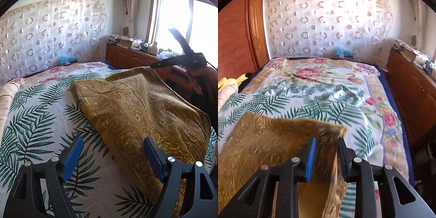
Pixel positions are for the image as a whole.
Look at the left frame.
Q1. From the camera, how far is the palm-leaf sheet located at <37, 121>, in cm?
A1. Around 18cm

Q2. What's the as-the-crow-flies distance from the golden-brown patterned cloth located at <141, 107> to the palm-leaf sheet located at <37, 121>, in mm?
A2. Around 206mm

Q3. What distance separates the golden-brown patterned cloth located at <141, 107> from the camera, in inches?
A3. Around 7in

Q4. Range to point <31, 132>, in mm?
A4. Around 155mm

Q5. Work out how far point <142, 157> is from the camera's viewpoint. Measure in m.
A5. Around 0.11m

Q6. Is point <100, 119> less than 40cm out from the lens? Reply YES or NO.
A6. YES

